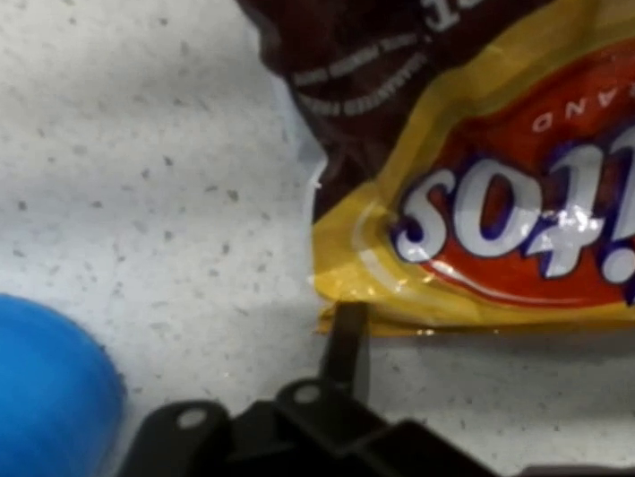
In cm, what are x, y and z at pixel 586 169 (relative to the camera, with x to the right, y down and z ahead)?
(5.0, -1.3, 11.7)

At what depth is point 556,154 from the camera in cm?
11.7

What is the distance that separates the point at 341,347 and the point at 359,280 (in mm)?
19

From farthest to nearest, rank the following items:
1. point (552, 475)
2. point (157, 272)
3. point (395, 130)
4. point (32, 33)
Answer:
point (157, 272) → point (32, 33) → point (395, 130) → point (552, 475)

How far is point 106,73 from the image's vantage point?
149 millimetres

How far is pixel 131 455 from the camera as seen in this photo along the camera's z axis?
0.10 m

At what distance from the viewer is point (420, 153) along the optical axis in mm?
125

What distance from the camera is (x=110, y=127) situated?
15.5 cm

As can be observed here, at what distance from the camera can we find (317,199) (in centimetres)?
14.2

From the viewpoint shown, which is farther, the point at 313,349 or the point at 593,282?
the point at 313,349

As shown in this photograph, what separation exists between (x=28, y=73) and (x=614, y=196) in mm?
125

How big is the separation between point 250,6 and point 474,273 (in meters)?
0.07

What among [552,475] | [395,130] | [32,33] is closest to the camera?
[552,475]

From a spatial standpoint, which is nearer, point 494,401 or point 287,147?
point 287,147

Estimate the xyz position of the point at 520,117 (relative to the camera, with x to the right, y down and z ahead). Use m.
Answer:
(0.037, -0.022, 0.116)

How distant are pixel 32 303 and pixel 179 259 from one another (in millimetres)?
41

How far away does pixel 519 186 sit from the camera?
4.82 inches

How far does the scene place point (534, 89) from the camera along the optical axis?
11.2 cm

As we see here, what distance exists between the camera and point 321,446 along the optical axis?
99mm

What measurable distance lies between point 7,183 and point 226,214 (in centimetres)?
5.1

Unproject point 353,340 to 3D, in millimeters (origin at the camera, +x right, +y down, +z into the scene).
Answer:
(8, 21, 135)

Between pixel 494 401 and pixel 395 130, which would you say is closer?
pixel 395 130

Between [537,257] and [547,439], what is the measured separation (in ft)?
0.25
